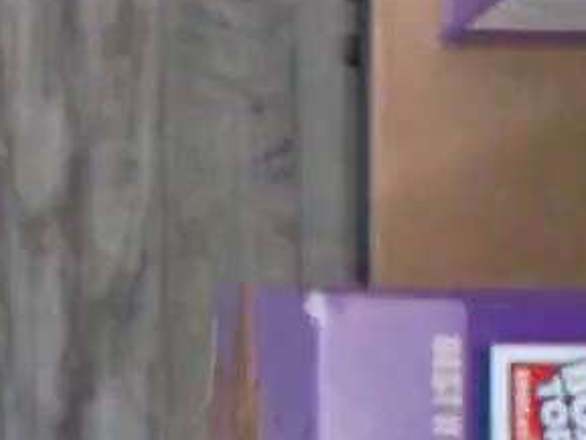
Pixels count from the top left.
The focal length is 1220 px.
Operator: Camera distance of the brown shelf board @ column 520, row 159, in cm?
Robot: I'd estimate 37.2 cm.
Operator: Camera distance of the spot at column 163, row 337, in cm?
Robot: I'd estimate 42.6 cm.
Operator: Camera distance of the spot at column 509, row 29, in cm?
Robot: I'd estimate 35.1 cm.
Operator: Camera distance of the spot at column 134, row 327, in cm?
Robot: I'd estimate 42.5 cm.
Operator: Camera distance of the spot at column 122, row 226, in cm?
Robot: I'd estimate 42.6 cm.
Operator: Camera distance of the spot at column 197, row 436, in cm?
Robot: I'd estimate 42.6 cm.
